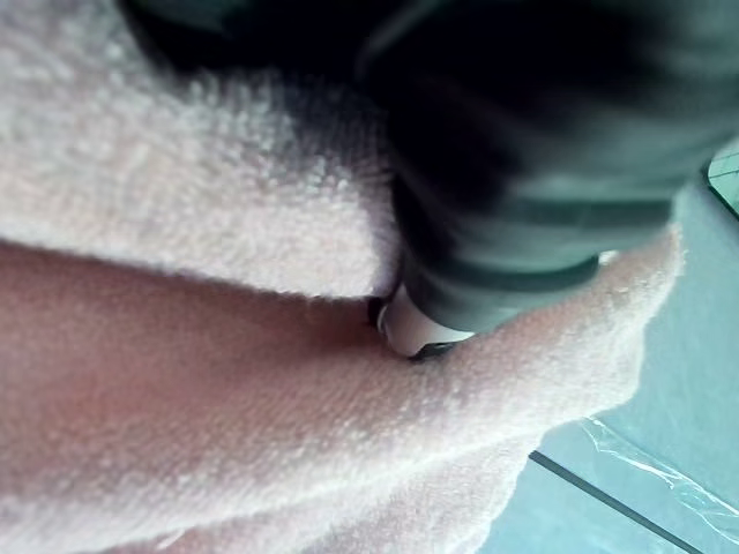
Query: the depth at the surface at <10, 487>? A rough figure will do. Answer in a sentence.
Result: I'd say 8 cm.
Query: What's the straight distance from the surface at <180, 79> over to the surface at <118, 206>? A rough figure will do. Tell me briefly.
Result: Roughly 3 cm in a straight line.
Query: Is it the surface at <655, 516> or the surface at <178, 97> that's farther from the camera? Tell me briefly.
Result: Farther: the surface at <655, 516>
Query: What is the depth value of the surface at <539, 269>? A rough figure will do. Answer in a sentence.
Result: The depth is 7 cm.
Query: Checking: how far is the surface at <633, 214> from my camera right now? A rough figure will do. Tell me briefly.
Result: 6 cm from the camera.
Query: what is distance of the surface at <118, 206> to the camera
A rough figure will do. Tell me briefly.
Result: Somewhere near 7 cm.
